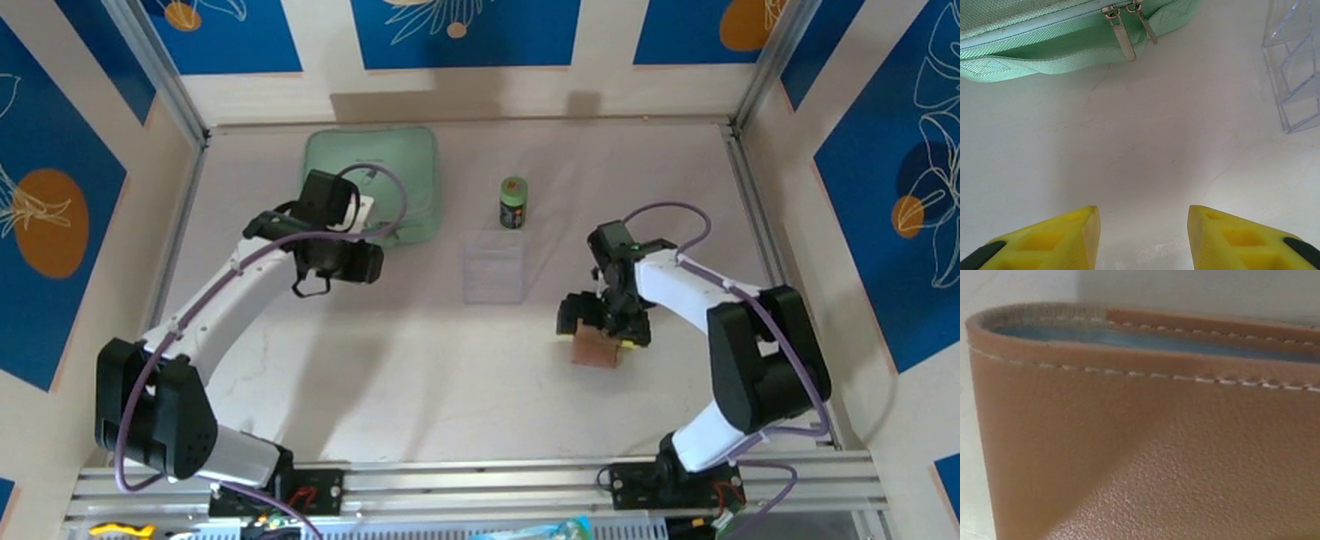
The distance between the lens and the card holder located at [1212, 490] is 6.4 centimeters.
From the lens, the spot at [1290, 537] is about 6.6 centimeters away.
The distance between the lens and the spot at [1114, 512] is 6.7 centimeters.
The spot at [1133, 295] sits 7.6 centimeters from the camera.
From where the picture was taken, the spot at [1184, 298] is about 7.4 centimeters away.
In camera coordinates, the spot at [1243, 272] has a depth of 7.1 centimeters.
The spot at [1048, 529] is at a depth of 7.0 centimeters.
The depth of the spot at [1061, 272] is 7.7 centimeters.
